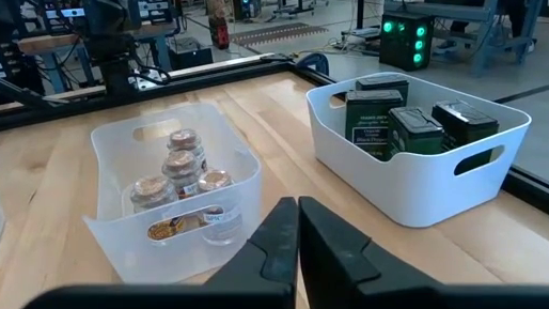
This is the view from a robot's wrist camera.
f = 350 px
From where the picture was taken, pixel (278,132) is about 51.4 cm away.
Comparing pixel (460,266) and pixel (96,133), the smaller distance from the camera belongs to pixel (460,266).
The image puts pixel (463,78) at a depth of 292.2 cm.
The estimated depth of pixel (405,248) from the camera is 29.3 cm.
The distance of pixel (459,61) from pixel (463,78) is about 51.9 cm.
